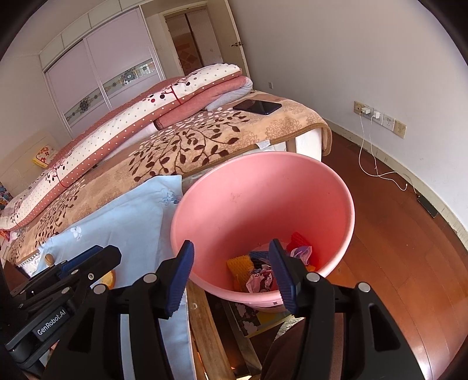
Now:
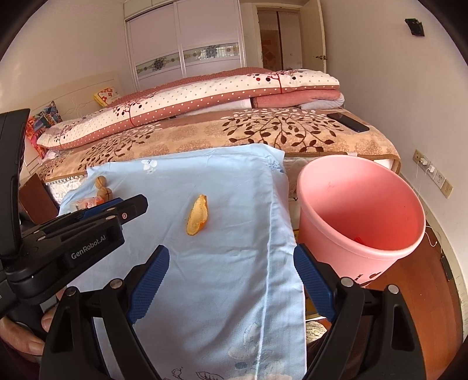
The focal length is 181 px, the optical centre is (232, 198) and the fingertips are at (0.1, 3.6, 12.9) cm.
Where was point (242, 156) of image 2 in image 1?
[139, 199]
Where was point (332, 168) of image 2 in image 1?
[228, 177]
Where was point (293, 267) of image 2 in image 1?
[177, 319]
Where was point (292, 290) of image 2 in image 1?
[177, 342]
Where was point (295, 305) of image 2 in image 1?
[182, 355]
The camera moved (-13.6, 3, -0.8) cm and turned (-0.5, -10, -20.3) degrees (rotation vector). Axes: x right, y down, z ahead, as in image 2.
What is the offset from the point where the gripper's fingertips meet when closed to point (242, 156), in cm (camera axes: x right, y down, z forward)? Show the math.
Same point in image 1: (139, 199)
Lens distortion: too large to triangulate
Estimated depth ≈ 35.9 cm
Right of the camera ≈ 2.1 cm
Down from the camera ≈ -8.5 cm
From the fingertips = (right, down, depth) − fingertips = (2.1, -8.5, 35.9) − (0.1, 3.6, 12.9) = (2.0, -12.1, 23.0) cm
Between the fingers? no
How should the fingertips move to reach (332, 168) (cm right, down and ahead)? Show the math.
Same point in image 1: (228, 177)
Lens distortion: too large to triangulate
Estimated depth ≈ 29.9 cm
Right of the camera ≈ 18.7 cm
Down from the camera ≈ -5.6 cm
From the fingertips = (right, down, depth) − fingertips = (18.7, -5.6, 29.9) − (0.1, 3.6, 12.9) = (18.6, -9.2, 17.0) cm
Between the fingers? no
